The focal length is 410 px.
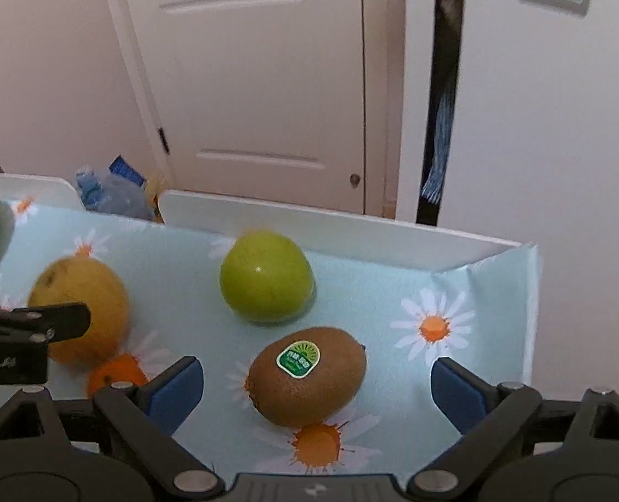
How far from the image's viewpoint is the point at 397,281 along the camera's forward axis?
0.271 meters

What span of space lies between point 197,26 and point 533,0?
1.141 m

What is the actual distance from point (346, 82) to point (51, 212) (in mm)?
923

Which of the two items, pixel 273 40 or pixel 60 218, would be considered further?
pixel 273 40

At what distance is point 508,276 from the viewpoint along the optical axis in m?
0.213

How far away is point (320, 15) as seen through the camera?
961 millimetres

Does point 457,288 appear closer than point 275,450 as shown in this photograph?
No

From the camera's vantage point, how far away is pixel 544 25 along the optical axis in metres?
0.195

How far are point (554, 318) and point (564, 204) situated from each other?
0.509ft

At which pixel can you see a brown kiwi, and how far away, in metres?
(307, 382), 0.191 metres

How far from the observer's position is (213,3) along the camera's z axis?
1013 mm

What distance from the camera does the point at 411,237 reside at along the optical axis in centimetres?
25.7

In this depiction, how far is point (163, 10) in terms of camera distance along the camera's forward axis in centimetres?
106.1

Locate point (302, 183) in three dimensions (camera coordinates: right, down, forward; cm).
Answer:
(-2.4, -23.7, 142.1)

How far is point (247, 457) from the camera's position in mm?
198

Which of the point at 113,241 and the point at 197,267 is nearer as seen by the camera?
the point at 197,267

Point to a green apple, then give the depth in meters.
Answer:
(266, 277), 0.230 meters

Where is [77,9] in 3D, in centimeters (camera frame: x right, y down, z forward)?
(-71.4, -75.5, 94.9)

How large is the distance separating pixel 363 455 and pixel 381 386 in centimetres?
4.3
